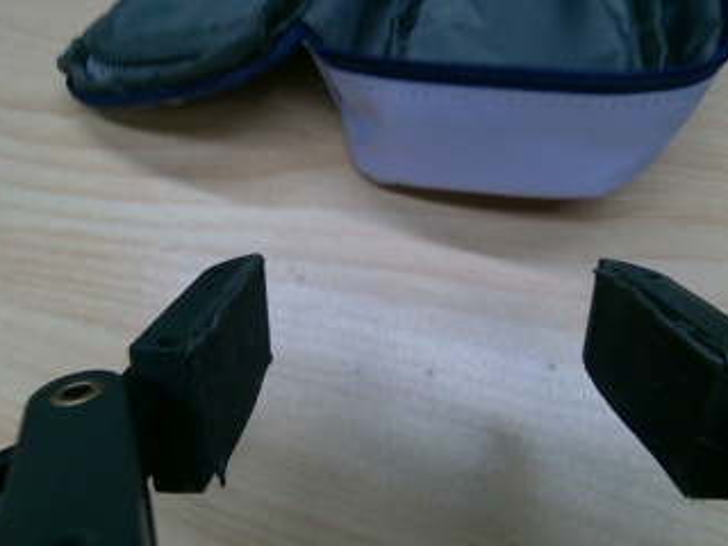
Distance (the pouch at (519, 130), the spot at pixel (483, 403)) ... 73 millimeters
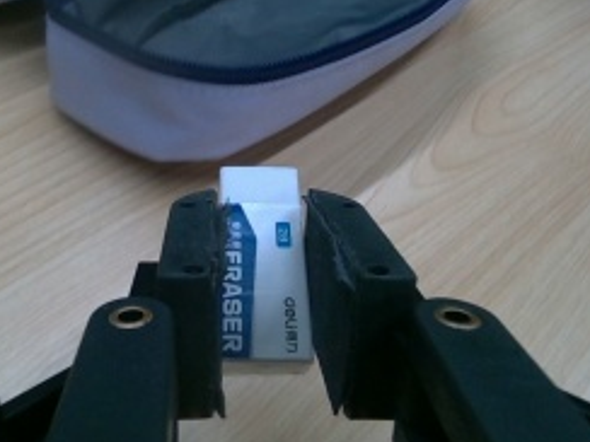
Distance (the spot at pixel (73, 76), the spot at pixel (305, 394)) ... 129 millimeters
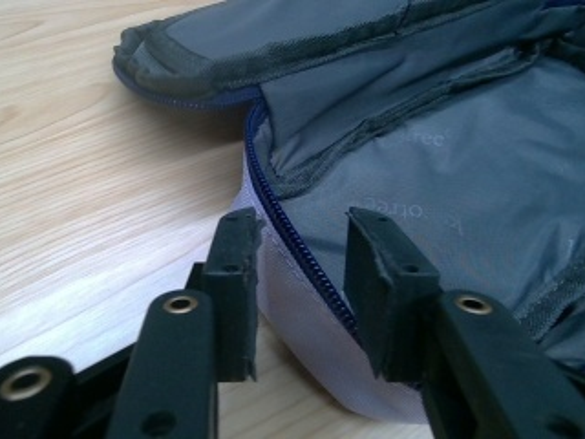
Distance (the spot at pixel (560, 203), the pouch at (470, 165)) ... 38 millimeters
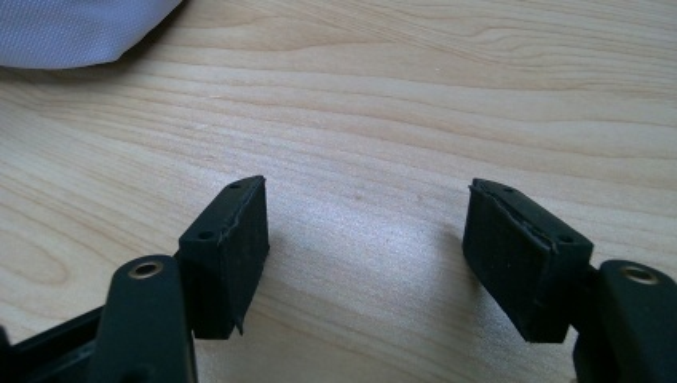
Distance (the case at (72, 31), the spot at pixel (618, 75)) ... 210 millimeters
